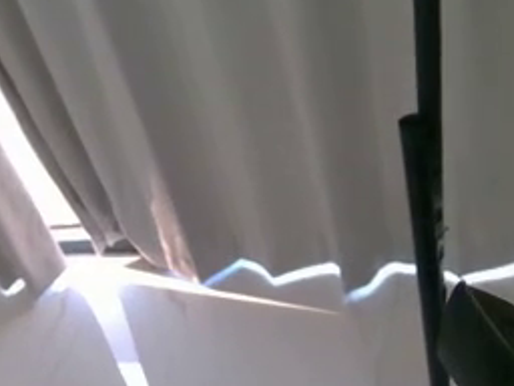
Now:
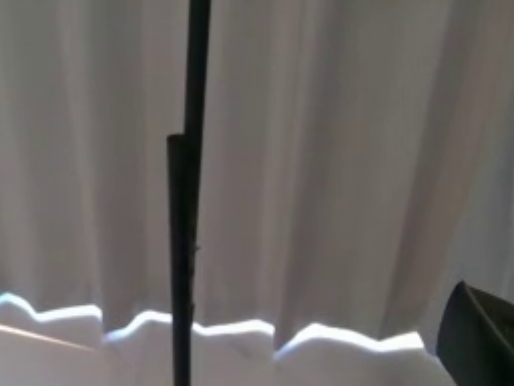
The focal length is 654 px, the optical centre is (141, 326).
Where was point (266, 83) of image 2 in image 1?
out of view
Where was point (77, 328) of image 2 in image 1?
[316, 289]
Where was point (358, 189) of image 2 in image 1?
out of view
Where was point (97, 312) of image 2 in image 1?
[336, 270]
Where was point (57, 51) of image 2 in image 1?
[264, 10]
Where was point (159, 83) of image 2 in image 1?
[382, 18]
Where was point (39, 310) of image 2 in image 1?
[274, 274]
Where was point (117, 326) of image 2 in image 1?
[359, 284]
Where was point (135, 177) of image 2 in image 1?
[364, 126]
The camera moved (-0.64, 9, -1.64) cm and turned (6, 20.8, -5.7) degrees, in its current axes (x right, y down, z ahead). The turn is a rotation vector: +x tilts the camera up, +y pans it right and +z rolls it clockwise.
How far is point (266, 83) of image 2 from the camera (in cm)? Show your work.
Same point in image 1: out of view, so can't triangulate
Depth ≈ 125.2 cm
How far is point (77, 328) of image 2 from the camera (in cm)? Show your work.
Same point in image 1: (316, 289)
Lens distortion: small
With the camera's turn undone = (316, 289) rotated by (-6, -20.8, 5.7) degrees = (74, 364)
Parallax in y = 364 - 328 = 36 px
Pixels from centre = 364 - 326 = 38 px
Depth = (focal length * move down - pixels from centre * move ahead) / parallax = (654 * 9 - 38 * (-1.64)) / 36 = (5886 - (-62.32)) / 36 = 5948.32 / 36 = 165.2 cm
